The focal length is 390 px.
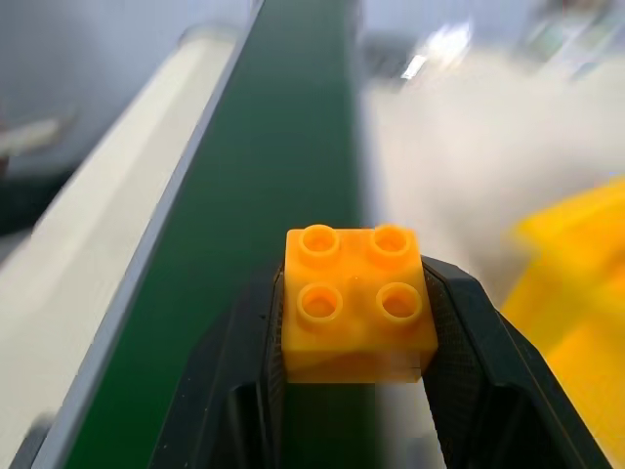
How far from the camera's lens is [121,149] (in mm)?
302

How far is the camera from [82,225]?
242 millimetres

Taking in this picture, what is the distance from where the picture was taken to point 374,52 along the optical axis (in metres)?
0.394

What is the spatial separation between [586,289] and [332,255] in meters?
0.102

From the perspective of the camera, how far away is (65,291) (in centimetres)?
20.8

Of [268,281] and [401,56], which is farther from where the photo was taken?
[401,56]

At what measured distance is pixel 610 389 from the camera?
0.429ft

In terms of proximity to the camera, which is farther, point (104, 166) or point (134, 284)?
point (104, 166)

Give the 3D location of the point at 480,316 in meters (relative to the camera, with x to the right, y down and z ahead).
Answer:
(0.031, 0.014, 0.069)

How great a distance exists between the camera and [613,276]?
19.1 cm

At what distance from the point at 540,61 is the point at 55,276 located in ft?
1.671

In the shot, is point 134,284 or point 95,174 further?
point 95,174

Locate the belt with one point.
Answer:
(283, 137)

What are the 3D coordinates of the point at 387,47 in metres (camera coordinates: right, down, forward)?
(0.079, -0.197, 0.398)

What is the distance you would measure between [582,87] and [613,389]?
1.333ft

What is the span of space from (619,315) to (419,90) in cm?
32.5

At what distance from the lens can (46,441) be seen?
0.285ft

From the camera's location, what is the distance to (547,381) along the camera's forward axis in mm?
61
